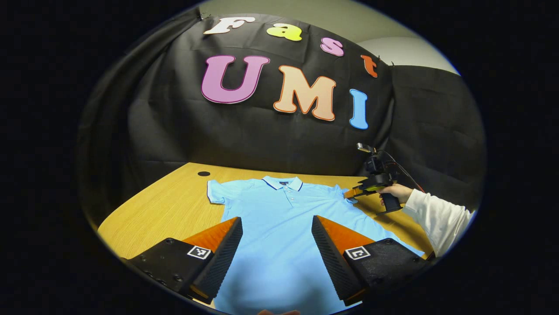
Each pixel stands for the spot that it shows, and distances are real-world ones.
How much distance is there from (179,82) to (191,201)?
0.64 meters

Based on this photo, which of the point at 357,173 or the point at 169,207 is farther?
the point at 357,173

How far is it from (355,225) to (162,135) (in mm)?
876

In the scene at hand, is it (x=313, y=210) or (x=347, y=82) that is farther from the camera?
(x=347, y=82)

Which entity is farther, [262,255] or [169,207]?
[169,207]

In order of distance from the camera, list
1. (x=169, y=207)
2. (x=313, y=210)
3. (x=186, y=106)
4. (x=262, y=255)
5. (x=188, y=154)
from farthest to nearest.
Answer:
1. (x=188, y=154)
2. (x=186, y=106)
3. (x=313, y=210)
4. (x=169, y=207)
5. (x=262, y=255)

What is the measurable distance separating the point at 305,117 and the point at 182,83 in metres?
0.66

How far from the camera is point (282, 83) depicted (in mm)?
582

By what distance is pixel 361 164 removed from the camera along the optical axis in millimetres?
775

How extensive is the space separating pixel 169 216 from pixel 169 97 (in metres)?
0.63

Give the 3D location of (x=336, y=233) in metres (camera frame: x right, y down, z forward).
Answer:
(0.052, 0.075, 0.105)

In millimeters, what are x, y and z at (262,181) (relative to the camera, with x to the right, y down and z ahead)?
(-67, 92, 532)

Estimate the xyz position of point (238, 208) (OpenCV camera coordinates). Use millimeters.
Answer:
(-104, 139, 326)

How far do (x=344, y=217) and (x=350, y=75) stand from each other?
0.85m

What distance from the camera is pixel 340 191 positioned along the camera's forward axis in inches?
19.91

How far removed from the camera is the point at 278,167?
69.1cm

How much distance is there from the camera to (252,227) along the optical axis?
26.1 cm

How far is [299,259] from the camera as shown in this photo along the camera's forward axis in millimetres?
183

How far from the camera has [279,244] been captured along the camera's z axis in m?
0.22

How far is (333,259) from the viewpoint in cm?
7.0

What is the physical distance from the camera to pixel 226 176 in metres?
0.52

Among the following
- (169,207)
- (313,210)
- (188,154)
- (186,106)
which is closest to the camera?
(169,207)

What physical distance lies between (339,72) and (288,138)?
555 mm
